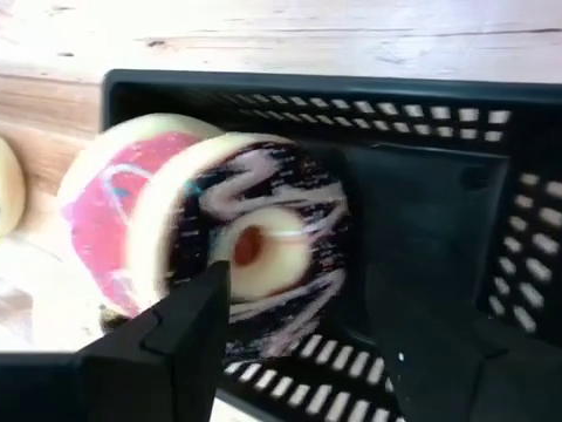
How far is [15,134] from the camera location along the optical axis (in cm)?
27.2

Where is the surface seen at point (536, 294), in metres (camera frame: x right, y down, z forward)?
(0.065, 0.021, 0.098)

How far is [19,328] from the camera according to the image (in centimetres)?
30.9

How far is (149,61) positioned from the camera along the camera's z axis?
205 mm

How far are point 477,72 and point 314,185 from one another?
7.1 centimetres

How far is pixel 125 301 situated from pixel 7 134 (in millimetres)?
239

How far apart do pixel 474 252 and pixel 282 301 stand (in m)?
0.07

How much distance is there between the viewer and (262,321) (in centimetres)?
12.7

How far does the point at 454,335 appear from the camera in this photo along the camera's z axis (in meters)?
0.07

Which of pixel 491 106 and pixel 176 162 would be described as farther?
pixel 176 162

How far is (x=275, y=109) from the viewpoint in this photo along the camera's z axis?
0.14 metres

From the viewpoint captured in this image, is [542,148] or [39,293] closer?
[542,148]

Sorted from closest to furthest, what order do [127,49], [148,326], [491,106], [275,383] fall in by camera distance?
[148,326]
[491,106]
[275,383]
[127,49]

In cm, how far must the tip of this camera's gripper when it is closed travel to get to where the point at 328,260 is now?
3.3

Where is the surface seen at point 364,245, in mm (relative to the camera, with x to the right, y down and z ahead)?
(35, 15, 164)

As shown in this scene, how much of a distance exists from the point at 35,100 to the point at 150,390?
27.6 cm

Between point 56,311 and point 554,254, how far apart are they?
0.31 meters

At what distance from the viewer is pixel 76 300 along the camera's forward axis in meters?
0.27

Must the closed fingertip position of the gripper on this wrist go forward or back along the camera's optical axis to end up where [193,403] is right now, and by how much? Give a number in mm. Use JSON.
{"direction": "back", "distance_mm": 38}

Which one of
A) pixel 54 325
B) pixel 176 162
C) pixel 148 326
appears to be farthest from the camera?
pixel 54 325

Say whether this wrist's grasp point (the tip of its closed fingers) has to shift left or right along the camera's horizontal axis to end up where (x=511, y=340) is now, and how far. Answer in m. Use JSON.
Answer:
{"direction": "right", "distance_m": 0.033}

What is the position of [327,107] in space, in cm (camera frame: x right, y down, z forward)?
(1.5, -3.3, 12.4)

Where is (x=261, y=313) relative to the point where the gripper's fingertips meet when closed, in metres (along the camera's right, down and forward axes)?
(-0.012, 0.015, 0.017)

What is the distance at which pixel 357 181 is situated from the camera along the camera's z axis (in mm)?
160

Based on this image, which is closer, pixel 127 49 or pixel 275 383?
pixel 275 383

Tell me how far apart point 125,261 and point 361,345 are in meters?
0.10

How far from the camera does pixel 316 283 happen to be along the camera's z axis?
5.46 inches
